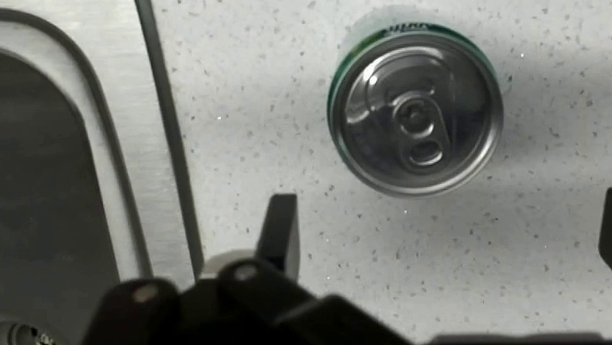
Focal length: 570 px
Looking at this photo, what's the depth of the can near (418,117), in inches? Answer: 9.9 in
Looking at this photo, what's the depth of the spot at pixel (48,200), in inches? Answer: 13.1 in
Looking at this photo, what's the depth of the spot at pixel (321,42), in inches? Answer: 11.0 in
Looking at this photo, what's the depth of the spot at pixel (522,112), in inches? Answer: 11.2 in
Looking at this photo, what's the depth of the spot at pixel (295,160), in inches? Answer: 11.8 in
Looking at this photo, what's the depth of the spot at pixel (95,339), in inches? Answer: 3.9 in
